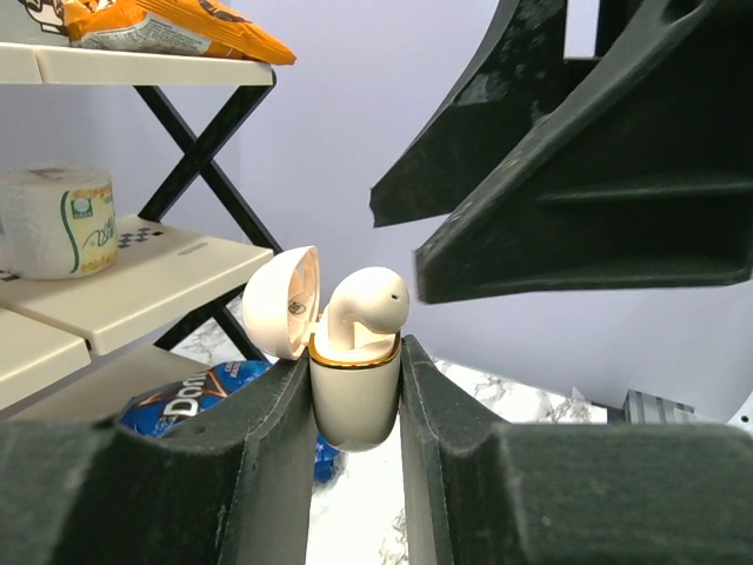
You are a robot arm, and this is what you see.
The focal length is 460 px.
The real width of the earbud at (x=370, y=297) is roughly 2 cm.
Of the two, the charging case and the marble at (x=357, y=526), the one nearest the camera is the charging case.
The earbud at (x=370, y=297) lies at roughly 10 cm from the camera.
